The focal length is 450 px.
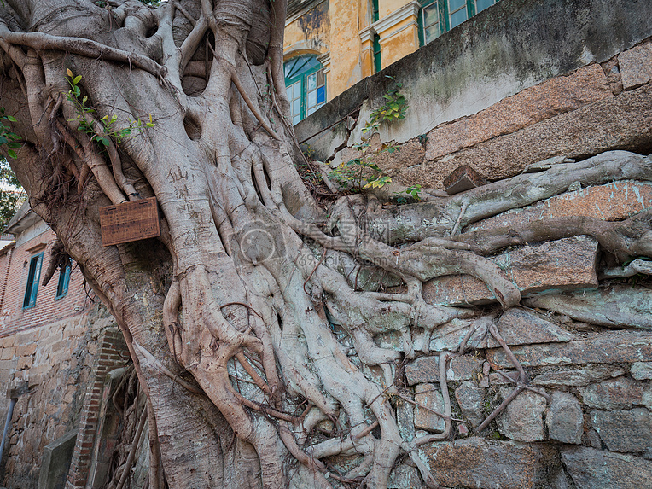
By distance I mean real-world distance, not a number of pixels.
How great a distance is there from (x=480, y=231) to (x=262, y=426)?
190 cm

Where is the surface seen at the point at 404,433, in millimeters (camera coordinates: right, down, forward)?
(491, 1184, 2820)

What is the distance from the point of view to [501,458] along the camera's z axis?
2.51 meters

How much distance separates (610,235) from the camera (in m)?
2.54

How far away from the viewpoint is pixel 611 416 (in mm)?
2346

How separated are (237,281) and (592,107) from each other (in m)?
2.65

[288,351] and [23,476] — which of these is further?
[23,476]

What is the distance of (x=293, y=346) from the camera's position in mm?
3135

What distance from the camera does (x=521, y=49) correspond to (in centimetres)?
340

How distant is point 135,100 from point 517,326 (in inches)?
124

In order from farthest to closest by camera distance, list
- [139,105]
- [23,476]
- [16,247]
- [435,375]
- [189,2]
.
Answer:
[16,247] > [23,476] > [189,2] > [139,105] > [435,375]

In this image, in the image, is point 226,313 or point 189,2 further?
point 189,2

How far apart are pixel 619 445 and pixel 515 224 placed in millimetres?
1284

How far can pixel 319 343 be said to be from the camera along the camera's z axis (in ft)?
10.2

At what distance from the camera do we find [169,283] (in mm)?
3494

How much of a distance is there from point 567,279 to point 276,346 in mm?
1878

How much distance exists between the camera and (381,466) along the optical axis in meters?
2.68

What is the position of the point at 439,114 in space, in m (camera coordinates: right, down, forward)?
(0.95, -1.09, 3.79)

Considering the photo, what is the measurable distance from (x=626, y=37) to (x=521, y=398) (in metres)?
2.38

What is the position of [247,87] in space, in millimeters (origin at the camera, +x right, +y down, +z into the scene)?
(-745, -1493, 4243)

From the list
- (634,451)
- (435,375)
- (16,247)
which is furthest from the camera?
(16,247)

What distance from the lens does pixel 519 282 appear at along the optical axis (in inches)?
108

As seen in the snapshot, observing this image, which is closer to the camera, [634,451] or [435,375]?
[634,451]
